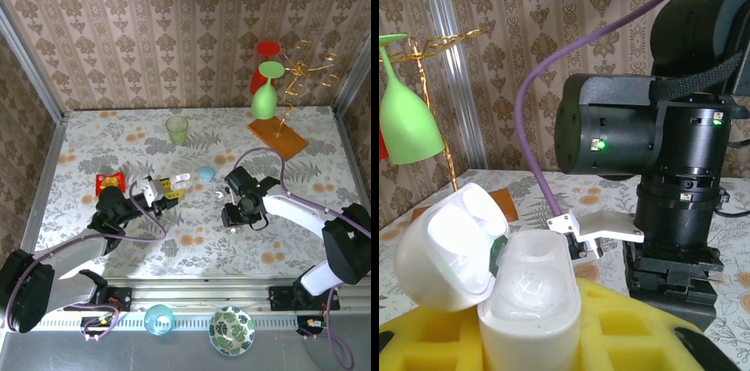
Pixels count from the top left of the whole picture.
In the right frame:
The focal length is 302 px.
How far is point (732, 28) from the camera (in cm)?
17.2
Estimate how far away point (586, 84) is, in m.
0.19
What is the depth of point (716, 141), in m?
0.20
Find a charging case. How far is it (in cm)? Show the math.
Position in the image: (529, 302)
Opposite edges: (426, 211), (575, 348)
Span in the image = sqrt((575 - 426)^2 + (348 - 211)^2) = 202 px
Actual span ≈ 4.2 cm
Distance from the camera = focal length * actual span / span in the image = 302 * 4.2 / 202 = 6.3 cm
